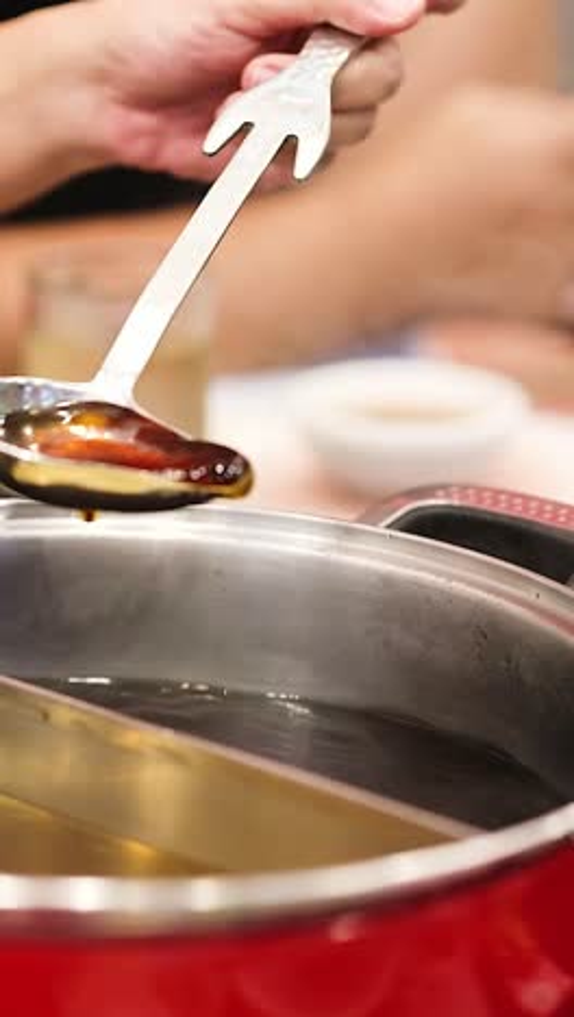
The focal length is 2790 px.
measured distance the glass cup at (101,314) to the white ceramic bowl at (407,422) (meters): 0.150
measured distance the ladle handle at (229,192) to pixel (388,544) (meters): 0.134
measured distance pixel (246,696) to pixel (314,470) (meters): 0.377
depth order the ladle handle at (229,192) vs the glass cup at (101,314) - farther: glass cup
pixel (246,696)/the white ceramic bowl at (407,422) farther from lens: white ceramic bowl at (407,422)
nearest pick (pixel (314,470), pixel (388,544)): pixel (388,544)
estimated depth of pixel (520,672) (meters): 0.843
